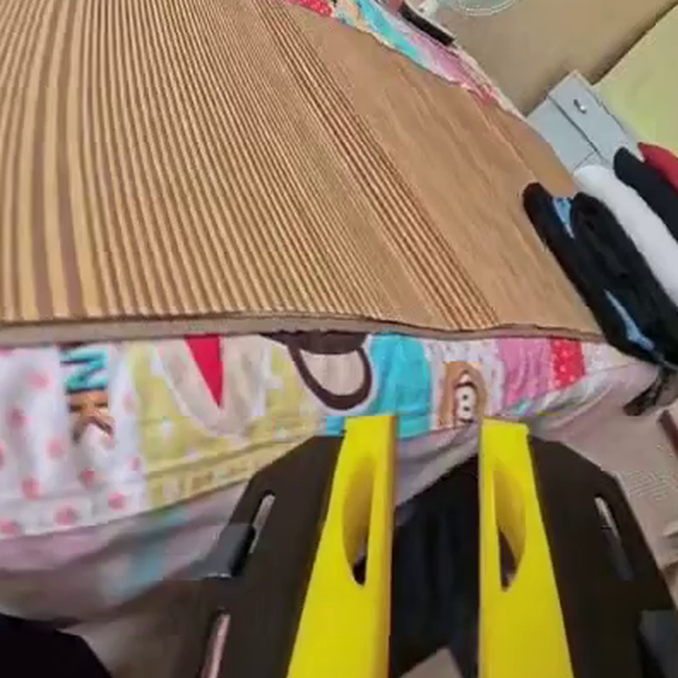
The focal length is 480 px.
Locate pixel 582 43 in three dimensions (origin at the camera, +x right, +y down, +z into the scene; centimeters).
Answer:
(125.2, -174.3, 227.7)

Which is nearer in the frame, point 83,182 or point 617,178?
point 83,182

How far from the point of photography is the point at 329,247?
461 mm

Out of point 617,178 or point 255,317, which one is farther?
point 617,178

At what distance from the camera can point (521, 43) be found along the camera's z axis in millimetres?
2218

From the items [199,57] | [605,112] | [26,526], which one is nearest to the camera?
[26,526]

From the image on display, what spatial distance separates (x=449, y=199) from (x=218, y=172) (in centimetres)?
40.5

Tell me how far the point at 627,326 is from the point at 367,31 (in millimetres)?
983

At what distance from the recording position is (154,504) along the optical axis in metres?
0.280

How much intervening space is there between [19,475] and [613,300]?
0.882 metres

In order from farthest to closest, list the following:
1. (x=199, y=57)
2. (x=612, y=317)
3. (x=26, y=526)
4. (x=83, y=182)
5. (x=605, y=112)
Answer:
(x=605, y=112) → (x=612, y=317) → (x=199, y=57) → (x=83, y=182) → (x=26, y=526)

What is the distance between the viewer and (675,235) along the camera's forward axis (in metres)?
0.738

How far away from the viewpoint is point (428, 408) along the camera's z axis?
0.404 meters

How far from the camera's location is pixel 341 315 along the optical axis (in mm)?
401

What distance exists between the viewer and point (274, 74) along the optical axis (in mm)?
666

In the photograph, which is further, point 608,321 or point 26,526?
point 608,321

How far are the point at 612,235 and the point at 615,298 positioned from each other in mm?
125

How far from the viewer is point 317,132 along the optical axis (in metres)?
0.612

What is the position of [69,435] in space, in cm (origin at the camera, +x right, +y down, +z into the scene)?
(-15.3, 4.7, 25.2)

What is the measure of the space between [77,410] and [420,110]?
0.906 meters

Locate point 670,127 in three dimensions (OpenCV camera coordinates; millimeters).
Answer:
(1678, -1232, 2100)

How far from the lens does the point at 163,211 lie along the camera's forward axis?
1.207ft

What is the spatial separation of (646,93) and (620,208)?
211.7cm
